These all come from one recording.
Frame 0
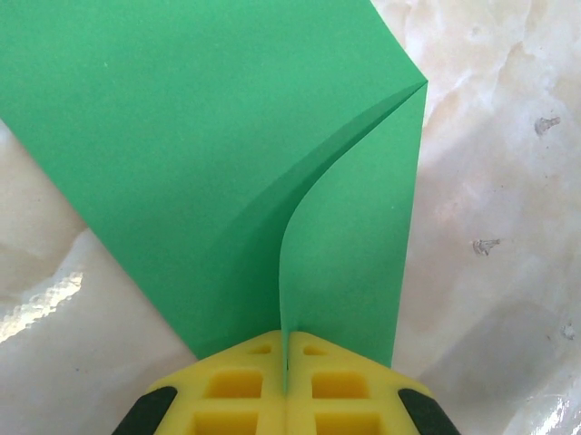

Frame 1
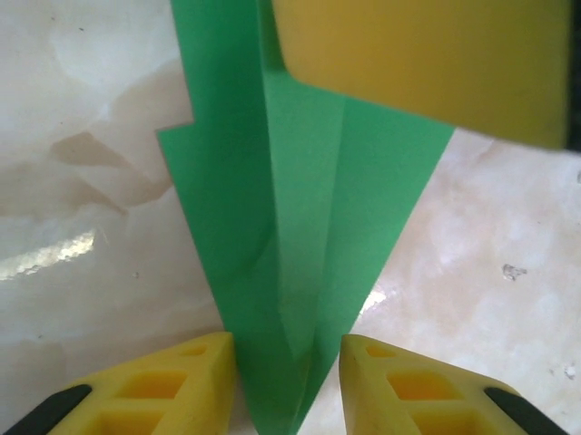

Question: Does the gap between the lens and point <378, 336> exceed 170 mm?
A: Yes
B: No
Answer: B

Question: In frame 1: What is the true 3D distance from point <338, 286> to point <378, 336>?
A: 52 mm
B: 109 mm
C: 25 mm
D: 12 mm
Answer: C

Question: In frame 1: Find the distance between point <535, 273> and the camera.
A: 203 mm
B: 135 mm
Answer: B

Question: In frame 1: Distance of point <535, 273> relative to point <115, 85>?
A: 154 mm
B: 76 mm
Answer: A

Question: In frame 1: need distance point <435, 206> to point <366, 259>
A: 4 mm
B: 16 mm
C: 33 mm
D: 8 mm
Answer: C

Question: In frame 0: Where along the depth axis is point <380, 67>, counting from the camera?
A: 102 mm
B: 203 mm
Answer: A

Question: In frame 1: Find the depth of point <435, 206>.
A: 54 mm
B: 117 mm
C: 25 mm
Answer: B

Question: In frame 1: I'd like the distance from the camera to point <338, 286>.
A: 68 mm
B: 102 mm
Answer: B

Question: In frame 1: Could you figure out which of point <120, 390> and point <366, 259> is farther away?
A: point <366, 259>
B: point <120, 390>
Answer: A

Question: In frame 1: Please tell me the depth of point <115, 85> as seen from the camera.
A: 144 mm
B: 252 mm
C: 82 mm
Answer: C

